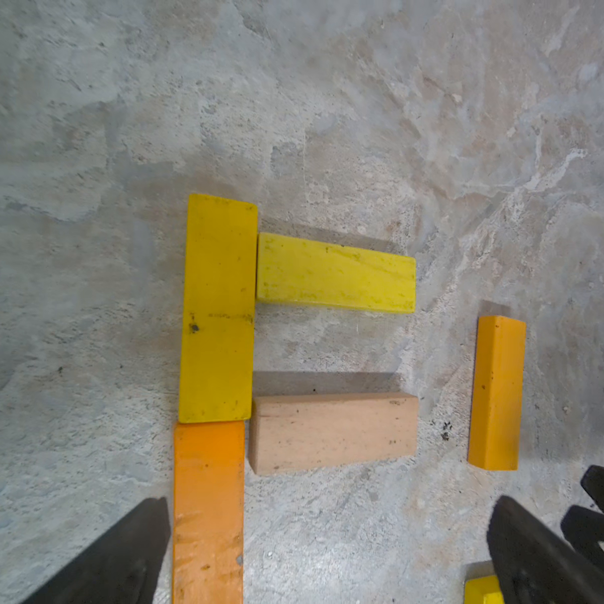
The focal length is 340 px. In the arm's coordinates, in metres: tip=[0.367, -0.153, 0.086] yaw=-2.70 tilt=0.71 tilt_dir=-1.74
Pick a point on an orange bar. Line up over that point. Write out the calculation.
Orange bar: pixel (209, 445)
Where the gripper would land: (270, 454)
Error right in the image ≈ -0.025 m
Error up in the image ≈ 0.005 m
Image right, in the arm's axes = (cos(yaw), sin(yaw)) = (cos(-2.70), sin(-2.70)) = (-0.904, -0.427)
Image up, in the arm's axes = (-sin(yaw), cos(yaw)) = (0.427, -0.904)
Move = error right * image right + error up * image up = -0.025 * (-0.904, -0.427) + 0.005 * (0.427, -0.904) = (0.025, 0.006) m
New position = tip + move = (0.367, -0.153) + (0.025, 0.006) = (0.392, -0.147) m
Length of the move = sqrt(0.025^2 + 0.006^2) = 0.026 m
Lined up already (within 0.02 m)? 0.026 >= 0.02, so no
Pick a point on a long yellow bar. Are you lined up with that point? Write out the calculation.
Long yellow bar: pixel (501, 334)
Where the gripper would land: (270, 454)
Error right in the image ≈ 0.146 m
Error up in the image ≈ 0.049 m
Image right, in the arm's axes = (cos(yaw), sin(yaw)) = (cos(-2.70), sin(-2.70)) = (-0.904, -0.427)
Image up, in the arm's axes = (-sin(yaw), cos(yaw)) = (0.427, -0.904)
Move = error right * image right + error up * image up = 0.146 * (-0.904, -0.427) + 0.049 * (0.427, -0.904) = (-0.111, -0.107) m
New position = tip + move = (0.367, -0.153) + (-0.111, -0.107) = (0.256, -0.260) m
Length of the move = sqrt((-0.111)^2 + (-0.107)^2) = 0.154 m
Lined up (within 0.02 m)? 0.154 >= 0.02, so no
